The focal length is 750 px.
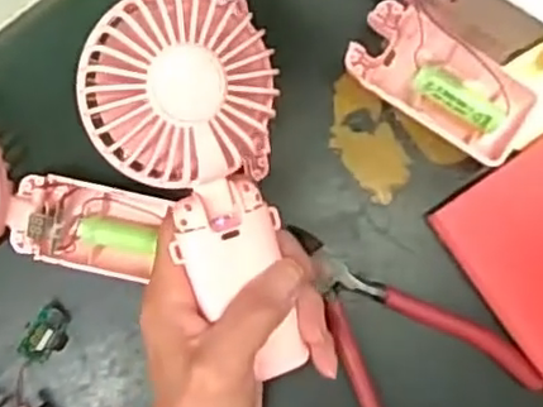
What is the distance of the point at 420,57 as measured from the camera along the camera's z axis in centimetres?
40.0

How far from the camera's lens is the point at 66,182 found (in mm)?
387

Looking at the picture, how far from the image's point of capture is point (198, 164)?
33.1 centimetres

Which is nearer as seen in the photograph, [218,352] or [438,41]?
[218,352]

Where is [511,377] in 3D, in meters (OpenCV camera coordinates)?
(0.125, 0.092, 0.402)

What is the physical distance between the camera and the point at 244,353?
327mm

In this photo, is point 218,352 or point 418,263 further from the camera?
point 418,263

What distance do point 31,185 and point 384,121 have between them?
0.614ft

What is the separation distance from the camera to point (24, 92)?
399mm

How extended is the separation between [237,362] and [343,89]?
0.162 m

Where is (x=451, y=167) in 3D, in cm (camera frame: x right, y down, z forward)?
(9.2, -1.8, 40.9)

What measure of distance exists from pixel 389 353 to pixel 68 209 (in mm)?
187

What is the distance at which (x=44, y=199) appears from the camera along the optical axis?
383mm

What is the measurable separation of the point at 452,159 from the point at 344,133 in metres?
0.057

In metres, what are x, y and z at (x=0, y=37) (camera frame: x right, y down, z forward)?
(-0.145, -0.089, 0.400)

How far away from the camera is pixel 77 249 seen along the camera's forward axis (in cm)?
38.7

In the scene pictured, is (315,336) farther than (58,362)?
No

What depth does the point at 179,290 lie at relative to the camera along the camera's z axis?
0.349m

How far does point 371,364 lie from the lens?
1.333 feet

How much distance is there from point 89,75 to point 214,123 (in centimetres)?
6.0

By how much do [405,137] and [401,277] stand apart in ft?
0.243
